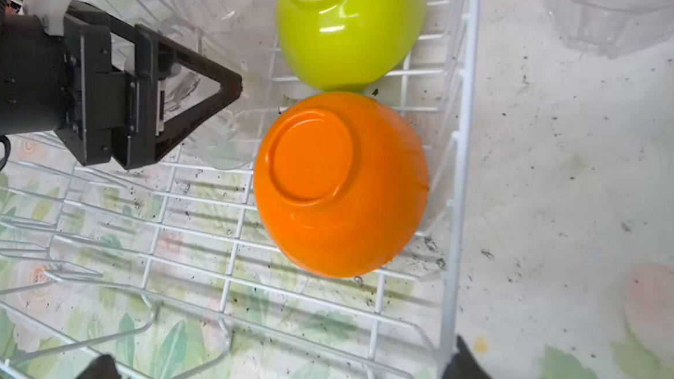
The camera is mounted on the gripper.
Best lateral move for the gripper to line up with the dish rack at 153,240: left.
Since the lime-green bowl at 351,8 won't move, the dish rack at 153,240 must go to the right in the image to meet it.
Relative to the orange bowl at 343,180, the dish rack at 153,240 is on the left in the image.
